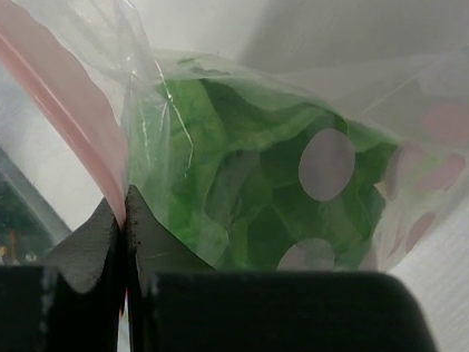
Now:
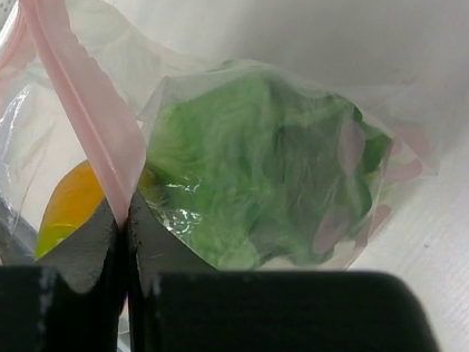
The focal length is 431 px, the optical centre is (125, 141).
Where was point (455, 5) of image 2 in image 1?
out of view
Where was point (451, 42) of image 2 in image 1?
out of view
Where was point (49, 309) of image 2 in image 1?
on the gripper
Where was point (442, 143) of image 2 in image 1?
out of view
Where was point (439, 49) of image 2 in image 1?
out of view
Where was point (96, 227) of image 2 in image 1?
on the gripper
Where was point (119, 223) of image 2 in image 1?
on the gripper
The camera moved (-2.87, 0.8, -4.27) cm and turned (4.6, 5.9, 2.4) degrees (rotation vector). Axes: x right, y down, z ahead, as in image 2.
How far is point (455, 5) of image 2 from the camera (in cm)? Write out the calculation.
Same point in image 1: out of view, so can't triangulate
Depth by eye: about 30.1 cm
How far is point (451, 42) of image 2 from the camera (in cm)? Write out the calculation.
Same point in image 1: out of view, so can't triangulate
Depth by eye: about 30.3 cm
